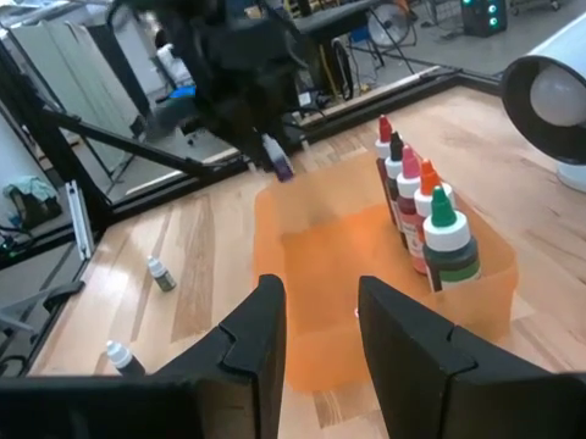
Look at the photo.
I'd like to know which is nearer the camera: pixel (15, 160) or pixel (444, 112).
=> pixel (444, 112)
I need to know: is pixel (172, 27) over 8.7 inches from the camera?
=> Yes.
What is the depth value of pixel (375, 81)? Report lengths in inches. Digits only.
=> 133.7
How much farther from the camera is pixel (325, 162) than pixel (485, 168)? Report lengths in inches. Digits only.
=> 7.1
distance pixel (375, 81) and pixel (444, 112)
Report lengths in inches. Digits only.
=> 116.3
